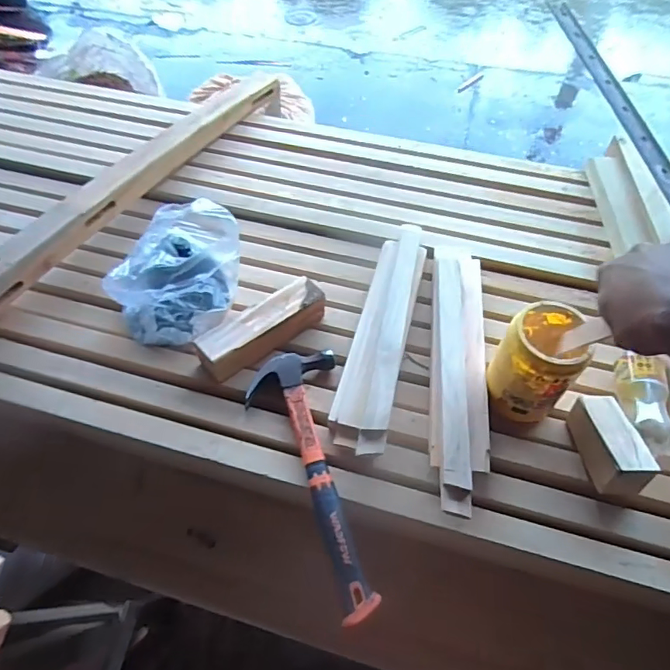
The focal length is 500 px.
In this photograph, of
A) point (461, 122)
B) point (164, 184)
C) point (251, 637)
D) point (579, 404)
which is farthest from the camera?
point (461, 122)

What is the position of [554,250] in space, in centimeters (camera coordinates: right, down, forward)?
(35.8, -13.8, 80.9)

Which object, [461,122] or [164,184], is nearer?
[164,184]

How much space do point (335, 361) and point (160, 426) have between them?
23.8cm

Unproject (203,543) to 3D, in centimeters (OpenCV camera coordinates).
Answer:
(-17.4, 27.5, 65.7)

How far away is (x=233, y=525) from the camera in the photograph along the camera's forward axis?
2.145ft

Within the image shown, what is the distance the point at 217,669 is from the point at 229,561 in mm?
800

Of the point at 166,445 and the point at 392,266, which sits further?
the point at 392,266

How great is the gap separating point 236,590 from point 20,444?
350mm

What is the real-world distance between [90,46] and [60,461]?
1.361m

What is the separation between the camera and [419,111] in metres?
2.616

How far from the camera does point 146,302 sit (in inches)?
26.73

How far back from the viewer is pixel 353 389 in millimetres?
629

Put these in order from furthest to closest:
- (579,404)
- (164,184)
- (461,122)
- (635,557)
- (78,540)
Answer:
(461,122) → (164,184) → (78,540) → (579,404) → (635,557)

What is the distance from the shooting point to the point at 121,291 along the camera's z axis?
67.2 cm

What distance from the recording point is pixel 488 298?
2.402 feet

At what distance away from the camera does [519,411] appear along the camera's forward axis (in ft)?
2.015

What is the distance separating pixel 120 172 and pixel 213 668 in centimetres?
117.0

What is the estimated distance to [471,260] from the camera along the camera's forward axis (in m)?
0.769

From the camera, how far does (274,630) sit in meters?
0.629

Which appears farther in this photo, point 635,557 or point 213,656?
point 213,656

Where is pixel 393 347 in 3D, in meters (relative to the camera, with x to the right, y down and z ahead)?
(0.076, 0.016, 0.644)

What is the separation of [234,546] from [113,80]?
1527mm
